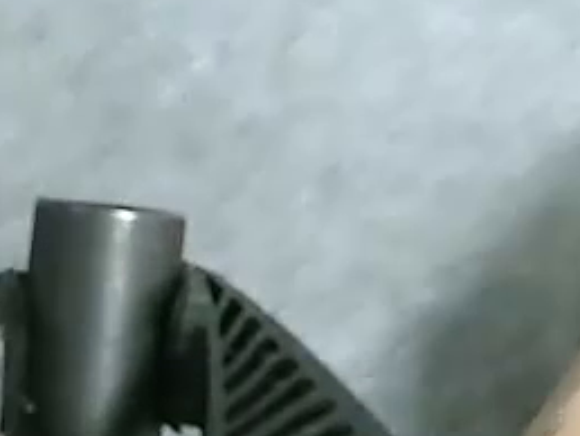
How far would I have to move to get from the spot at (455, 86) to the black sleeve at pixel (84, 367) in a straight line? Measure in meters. The actual distance between the spot at (455, 86) and the black sleeve at pixel (84, 367) is close to 0.240 meters.
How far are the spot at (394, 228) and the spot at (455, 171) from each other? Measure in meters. As the crow flies, the spot at (394, 228) to the spot at (455, 171) is 0.036 meters.
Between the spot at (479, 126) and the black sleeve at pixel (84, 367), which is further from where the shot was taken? Ranking the black sleeve at pixel (84, 367) and the spot at (479, 126) by depth, the farther comes out as the spot at (479, 126).
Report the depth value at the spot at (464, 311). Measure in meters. In camera coordinates, the spot at (464, 311) has a depth of 0.273 meters.
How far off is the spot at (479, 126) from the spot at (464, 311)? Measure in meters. The real-world distance between the spot at (464, 311) and the spot at (479, 126) is approximately 0.078 meters.
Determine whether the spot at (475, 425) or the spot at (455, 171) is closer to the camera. Between the spot at (475, 425) and the spot at (455, 171), the one that comes first in depth is the spot at (475, 425).
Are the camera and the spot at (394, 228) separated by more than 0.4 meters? Nope
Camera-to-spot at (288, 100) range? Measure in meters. The distance from the camera to the spot at (288, 100) is 0.313 meters.
